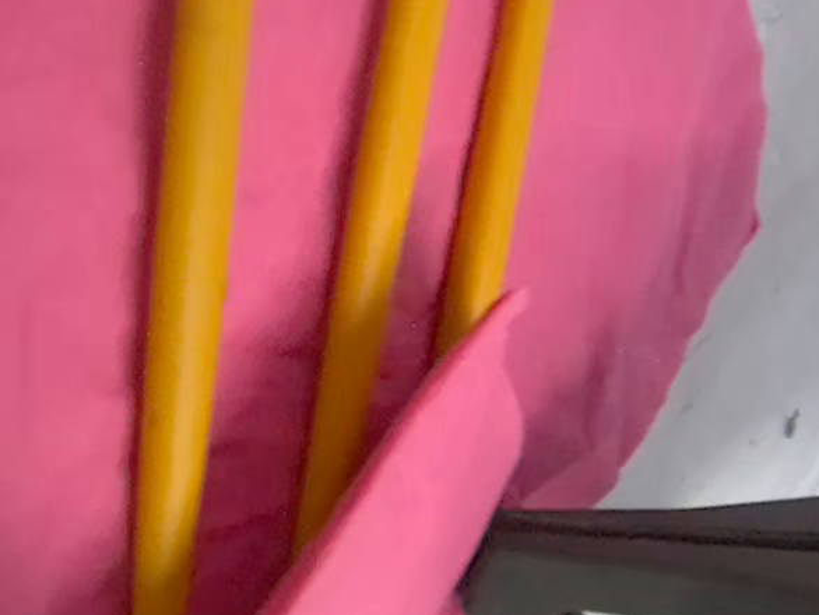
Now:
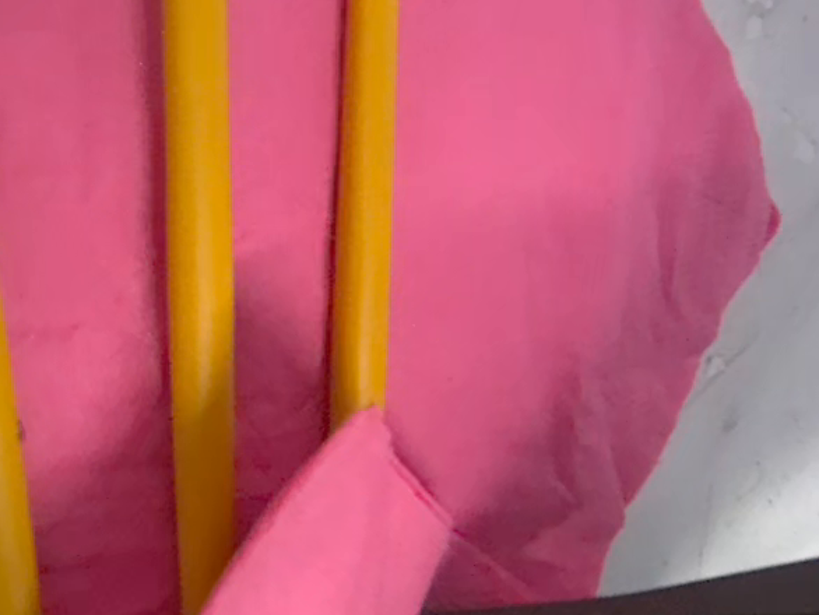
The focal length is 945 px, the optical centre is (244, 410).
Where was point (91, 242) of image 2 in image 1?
[299, 105]
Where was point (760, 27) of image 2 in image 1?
[771, 38]
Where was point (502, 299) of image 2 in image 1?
[573, 247]
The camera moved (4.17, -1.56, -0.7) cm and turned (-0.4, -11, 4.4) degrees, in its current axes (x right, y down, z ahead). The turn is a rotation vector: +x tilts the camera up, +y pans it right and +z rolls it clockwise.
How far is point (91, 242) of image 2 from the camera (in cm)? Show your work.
In image 1: (299, 105)
Lens distortion: small, but non-square pixels can throw off triangulation
Depth by eye ≈ 11.0 cm
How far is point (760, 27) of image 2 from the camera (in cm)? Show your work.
In image 1: (771, 38)
Lens distortion: small, but non-square pixels can throw off triangulation
Depth by eye ≈ 18.1 cm
